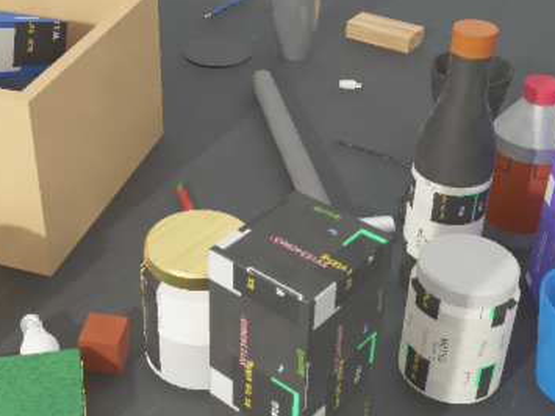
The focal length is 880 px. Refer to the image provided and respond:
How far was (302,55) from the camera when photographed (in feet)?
3.660

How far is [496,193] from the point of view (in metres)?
0.793

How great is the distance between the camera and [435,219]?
695mm

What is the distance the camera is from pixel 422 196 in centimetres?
69.3

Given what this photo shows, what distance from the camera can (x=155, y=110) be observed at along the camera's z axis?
919mm

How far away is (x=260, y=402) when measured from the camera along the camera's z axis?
0.475 metres

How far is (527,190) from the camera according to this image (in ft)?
2.542

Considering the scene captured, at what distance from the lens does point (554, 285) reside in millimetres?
657

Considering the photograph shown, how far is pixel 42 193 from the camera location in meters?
0.704
